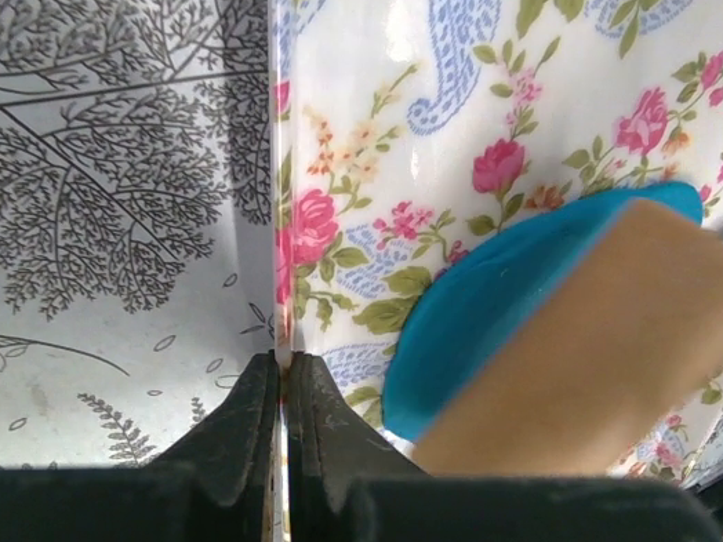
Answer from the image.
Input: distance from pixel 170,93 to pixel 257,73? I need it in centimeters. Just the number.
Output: 1.7
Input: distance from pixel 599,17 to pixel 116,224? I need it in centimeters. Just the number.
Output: 11.9
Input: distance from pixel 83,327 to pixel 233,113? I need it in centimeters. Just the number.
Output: 5.5
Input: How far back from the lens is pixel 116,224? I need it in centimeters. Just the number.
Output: 11.5
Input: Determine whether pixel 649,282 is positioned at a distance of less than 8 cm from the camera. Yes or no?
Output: No
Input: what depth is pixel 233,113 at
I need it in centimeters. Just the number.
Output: 11.6
